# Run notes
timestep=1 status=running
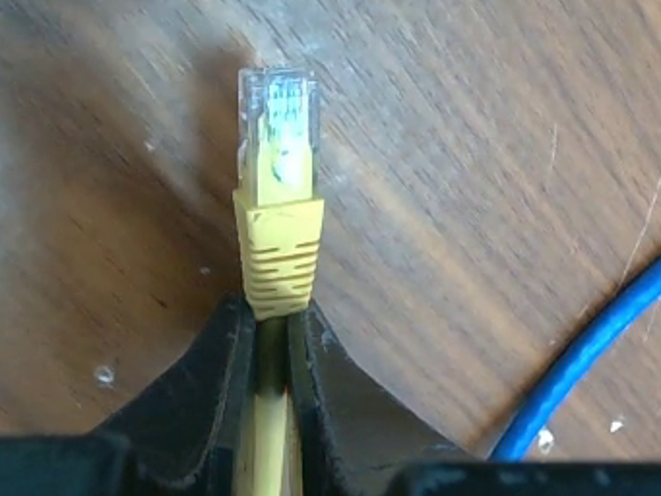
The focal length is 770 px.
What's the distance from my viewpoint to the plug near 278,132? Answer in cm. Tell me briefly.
The plug near 278,132 appears at a camera distance of 11.5 cm.
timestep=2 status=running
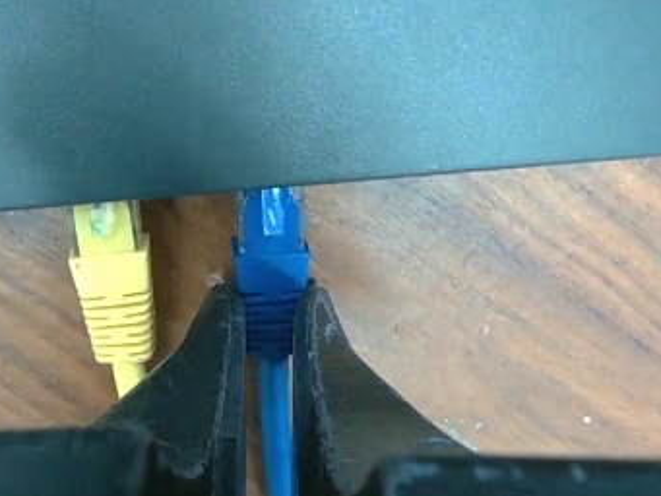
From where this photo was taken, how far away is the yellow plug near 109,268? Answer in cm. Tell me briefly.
The depth of the yellow plug near 109,268 is 12.8 cm.
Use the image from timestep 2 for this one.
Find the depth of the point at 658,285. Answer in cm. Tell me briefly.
The point at 658,285 appears at a camera distance of 16.9 cm.
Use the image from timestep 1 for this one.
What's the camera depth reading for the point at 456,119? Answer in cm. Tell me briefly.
In camera coordinates, the point at 456,119 has a depth of 15.2 cm.
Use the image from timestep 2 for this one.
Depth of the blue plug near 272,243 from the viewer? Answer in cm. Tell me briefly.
The blue plug near 272,243 is at a depth of 13.1 cm.
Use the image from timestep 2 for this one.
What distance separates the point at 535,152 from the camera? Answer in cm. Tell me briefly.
In camera coordinates, the point at 535,152 has a depth of 12.4 cm.
